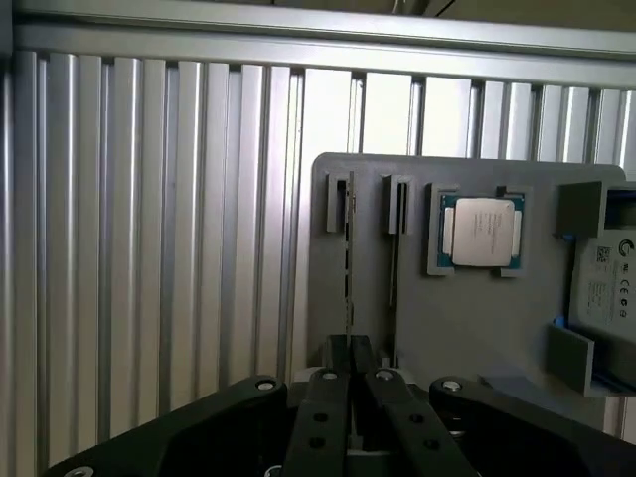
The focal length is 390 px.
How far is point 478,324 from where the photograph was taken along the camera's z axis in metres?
0.259

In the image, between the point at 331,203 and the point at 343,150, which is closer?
the point at 331,203

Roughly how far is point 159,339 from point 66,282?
71 millimetres

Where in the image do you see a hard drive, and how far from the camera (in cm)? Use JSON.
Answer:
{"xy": [608, 283], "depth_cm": 22.3}

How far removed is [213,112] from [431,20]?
0.154m

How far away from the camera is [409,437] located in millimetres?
78

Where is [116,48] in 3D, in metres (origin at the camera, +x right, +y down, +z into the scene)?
(-0.127, -0.124, 0.246)

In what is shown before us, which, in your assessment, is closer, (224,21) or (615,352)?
(615,352)

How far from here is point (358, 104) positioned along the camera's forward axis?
0.845 ft

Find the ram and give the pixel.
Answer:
(350, 258)

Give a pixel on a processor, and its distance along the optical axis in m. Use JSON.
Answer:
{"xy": [483, 231], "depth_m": 0.242}

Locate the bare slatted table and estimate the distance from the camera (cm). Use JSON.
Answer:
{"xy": [150, 248], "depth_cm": 25.5}

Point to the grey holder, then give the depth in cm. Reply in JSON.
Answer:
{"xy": [467, 328], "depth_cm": 25.9}

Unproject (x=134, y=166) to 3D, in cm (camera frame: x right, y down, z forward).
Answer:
(-11.8, -5.0, 25.2)

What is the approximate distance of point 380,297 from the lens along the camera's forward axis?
0.840 ft

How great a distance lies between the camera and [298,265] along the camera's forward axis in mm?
259

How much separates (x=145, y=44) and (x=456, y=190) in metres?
0.218

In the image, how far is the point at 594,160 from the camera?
26.3cm

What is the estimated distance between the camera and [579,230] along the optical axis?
0.235m

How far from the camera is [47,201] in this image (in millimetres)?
251

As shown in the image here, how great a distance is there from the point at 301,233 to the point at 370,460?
0.608ft
